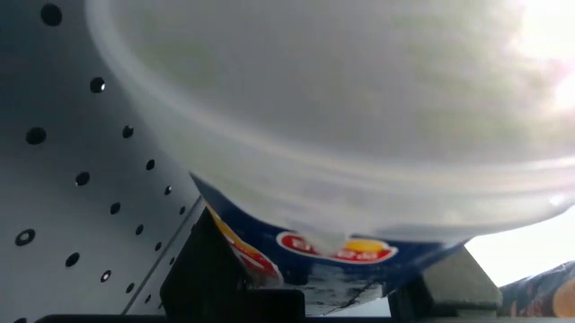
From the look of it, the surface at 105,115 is 11.4 centimetres from the camera.
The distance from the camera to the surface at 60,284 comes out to 11.9 centimetres.
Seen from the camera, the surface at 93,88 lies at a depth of 10.6 centimetres.
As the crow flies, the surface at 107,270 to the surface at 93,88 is 8.8 centimetres.
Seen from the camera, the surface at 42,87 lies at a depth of 9.0 centimetres.
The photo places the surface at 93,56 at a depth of 10.4 centimetres.
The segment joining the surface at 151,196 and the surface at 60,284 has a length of 5.3 centimetres.
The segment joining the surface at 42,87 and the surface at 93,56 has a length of 2.1 centimetres.
